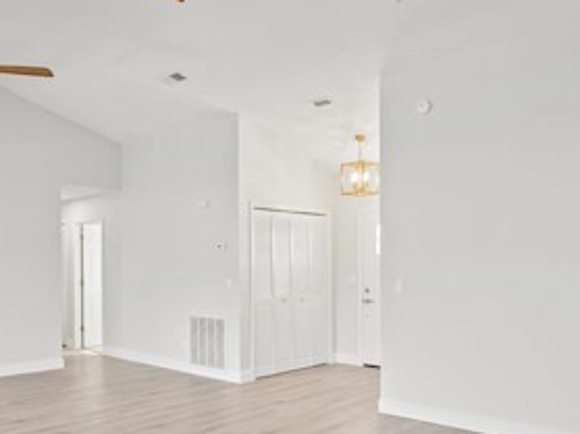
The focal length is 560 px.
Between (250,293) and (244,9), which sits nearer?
(244,9)

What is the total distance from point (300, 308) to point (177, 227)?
1.99m

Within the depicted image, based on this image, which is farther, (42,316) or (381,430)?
(42,316)

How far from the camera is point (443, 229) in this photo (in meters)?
5.30

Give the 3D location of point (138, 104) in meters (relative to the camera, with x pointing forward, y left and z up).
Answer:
(6.96, 1.94, 1.39)

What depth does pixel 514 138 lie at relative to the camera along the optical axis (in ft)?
16.3

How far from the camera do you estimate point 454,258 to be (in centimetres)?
522

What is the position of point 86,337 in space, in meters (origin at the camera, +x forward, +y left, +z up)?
(9.05, 3.51, -2.07)

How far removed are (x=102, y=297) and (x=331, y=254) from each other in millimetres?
3610

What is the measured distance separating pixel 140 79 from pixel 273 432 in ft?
13.3

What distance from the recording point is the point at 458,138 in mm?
5239

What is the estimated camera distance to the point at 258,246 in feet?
23.2

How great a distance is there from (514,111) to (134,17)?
10.9ft

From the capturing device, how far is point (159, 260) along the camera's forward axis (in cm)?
765

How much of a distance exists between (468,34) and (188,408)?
4.13 metres

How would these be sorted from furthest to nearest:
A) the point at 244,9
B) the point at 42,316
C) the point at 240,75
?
the point at 42,316 → the point at 240,75 → the point at 244,9

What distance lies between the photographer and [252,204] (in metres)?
6.97

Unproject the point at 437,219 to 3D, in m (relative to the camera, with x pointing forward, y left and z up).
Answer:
(5.34, -1.27, -0.04)

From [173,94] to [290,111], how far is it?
1362 mm

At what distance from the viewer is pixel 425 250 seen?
5381 millimetres

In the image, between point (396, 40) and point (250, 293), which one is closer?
point (396, 40)

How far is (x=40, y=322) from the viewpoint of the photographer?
700cm

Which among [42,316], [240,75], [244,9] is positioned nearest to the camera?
[244,9]
